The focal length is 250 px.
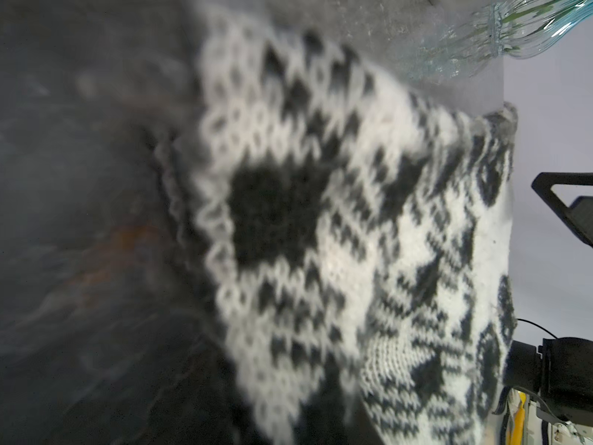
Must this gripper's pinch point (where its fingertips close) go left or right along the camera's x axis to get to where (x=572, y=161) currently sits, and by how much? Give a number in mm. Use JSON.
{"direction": "right", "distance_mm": 524}

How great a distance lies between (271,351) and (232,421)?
0.02 m

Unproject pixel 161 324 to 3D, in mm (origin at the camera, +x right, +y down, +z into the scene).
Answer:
(-38, 27, 71)

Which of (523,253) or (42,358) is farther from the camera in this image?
(523,253)

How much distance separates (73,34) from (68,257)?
4.7 centimetres

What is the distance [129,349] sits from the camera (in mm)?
66

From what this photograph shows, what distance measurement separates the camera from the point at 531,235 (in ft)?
1.78

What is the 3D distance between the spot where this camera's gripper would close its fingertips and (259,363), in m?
0.03

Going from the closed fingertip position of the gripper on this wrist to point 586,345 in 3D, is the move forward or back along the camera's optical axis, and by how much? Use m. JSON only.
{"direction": "forward", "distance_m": 0.196}

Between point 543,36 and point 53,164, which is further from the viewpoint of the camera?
point 543,36

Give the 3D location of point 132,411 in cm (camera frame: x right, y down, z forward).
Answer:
(-4.3, 4.7, 6.7)

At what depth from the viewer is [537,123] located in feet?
1.57

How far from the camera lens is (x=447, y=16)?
23.6cm

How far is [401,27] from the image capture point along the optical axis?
16.5 centimetres

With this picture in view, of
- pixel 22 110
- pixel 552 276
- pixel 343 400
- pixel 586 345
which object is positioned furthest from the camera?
pixel 552 276

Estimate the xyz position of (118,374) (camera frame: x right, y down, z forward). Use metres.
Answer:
(-0.046, 0.036, 0.065)

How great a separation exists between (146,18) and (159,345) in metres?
0.08

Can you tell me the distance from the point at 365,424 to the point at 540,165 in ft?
2.17

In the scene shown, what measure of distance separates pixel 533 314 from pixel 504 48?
1.840 ft

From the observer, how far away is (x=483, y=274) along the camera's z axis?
16.2 cm

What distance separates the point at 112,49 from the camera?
0.06 metres

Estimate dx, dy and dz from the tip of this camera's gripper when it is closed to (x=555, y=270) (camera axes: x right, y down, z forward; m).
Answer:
(0.570, 0.051, 0.443)

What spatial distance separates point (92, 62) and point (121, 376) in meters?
0.07

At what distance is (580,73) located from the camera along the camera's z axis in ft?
1.41

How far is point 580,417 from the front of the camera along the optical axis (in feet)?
0.91

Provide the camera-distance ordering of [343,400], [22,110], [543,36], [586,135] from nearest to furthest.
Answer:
[22,110] → [343,400] → [543,36] → [586,135]

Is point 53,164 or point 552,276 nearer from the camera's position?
point 53,164
